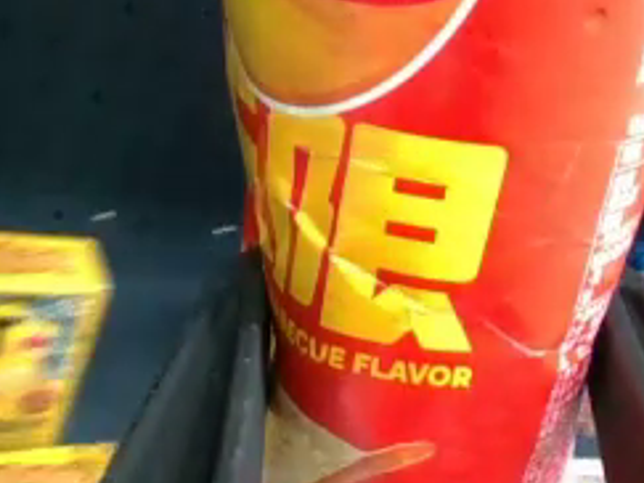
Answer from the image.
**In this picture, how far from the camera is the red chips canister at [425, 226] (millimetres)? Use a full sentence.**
Looking through the camera, the red chips canister at [425, 226] is about 88 millimeters away.

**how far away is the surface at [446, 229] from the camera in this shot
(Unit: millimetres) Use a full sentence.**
From the lens, the surface at [446, 229] is about 88 millimeters away.

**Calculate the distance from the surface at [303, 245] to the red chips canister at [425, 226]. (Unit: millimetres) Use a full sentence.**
The Euclidean distance from the surface at [303, 245] to the red chips canister at [425, 226] measures 14 millimeters.

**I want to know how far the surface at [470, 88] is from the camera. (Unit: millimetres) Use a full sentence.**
The distance between the lens and the surface at [470, 88] is 81 millimeters.

